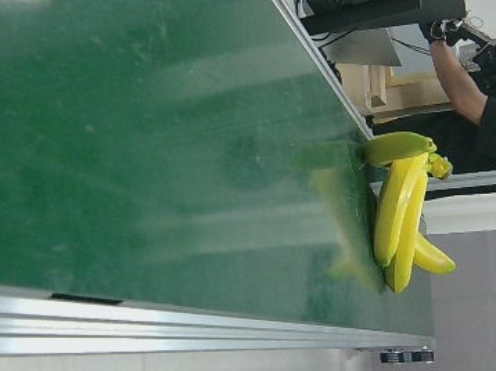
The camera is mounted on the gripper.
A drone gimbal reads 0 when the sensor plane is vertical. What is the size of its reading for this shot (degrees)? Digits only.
20
